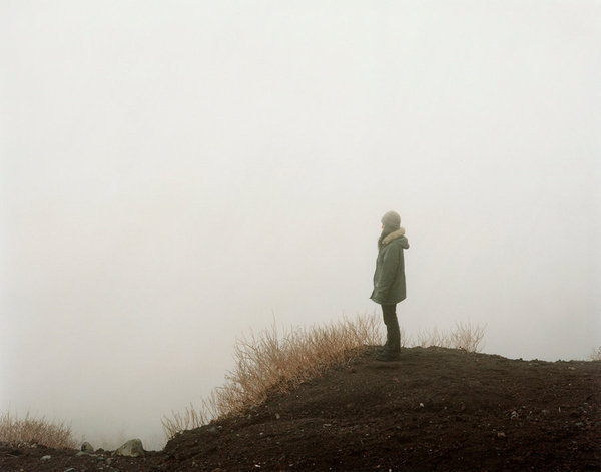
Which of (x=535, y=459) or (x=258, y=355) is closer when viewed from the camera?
(x=535, y=459)

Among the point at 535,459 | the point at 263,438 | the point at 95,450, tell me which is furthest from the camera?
the point at 95,450

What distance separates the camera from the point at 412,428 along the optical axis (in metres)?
5.57

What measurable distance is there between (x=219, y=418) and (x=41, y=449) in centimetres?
251

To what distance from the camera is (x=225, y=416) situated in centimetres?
770

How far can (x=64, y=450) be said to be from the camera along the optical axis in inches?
291

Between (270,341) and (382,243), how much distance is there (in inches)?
98.0

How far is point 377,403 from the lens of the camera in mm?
6594

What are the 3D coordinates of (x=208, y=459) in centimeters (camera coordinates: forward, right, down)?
(595, -104, 255)

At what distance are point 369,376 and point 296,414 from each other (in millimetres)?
1200

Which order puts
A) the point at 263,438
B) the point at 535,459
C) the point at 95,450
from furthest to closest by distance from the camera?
the point at 95,450 > the point at 263,438 > the point at 535,459

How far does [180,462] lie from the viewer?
20.3 feet

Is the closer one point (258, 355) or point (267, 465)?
point (267, 465)

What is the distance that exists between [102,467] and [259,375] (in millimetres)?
2665

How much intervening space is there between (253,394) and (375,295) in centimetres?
238

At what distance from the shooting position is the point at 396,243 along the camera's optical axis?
7824mm

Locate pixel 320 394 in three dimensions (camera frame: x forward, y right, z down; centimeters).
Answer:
(720, 27, 218)

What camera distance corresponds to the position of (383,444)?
527cm

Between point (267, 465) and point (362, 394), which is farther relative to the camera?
point (362, 394)

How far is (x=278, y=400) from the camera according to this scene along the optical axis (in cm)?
756

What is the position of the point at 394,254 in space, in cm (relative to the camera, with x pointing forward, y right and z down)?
(774, 139, 27)

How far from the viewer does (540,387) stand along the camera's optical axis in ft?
21.6

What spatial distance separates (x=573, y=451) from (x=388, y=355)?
359 cm
